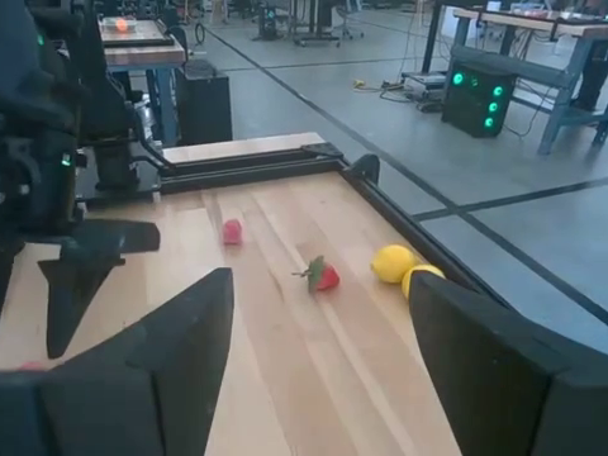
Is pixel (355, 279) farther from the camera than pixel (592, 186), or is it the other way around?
pixel (592, 186)
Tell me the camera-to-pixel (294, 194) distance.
2.2 feet
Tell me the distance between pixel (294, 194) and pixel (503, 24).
11.7 feet
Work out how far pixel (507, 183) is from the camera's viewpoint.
9.0 feet
